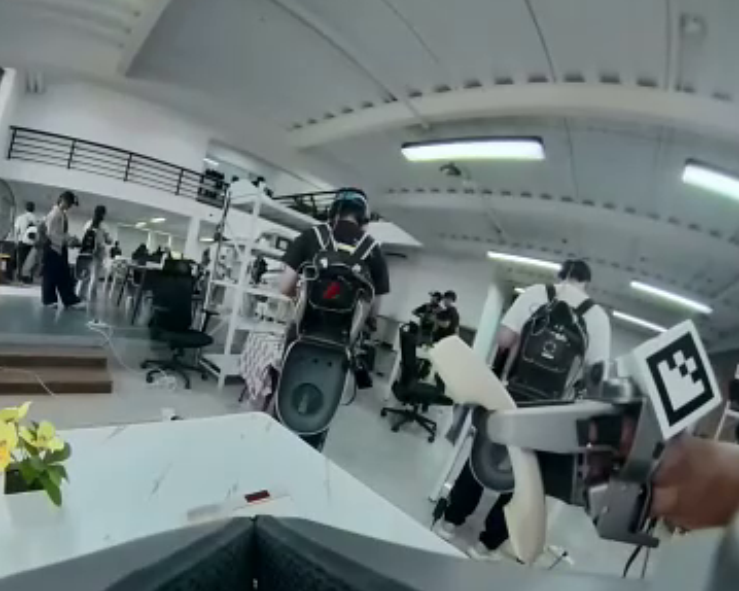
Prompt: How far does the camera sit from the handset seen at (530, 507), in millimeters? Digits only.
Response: 214

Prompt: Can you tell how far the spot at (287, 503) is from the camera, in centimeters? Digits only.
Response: 34.9

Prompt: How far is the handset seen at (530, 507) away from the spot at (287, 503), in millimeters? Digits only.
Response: 298

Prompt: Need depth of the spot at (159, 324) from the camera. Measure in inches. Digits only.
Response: 95.9

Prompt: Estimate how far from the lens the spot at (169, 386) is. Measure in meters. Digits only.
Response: 2.272

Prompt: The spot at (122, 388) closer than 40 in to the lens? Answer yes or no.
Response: no

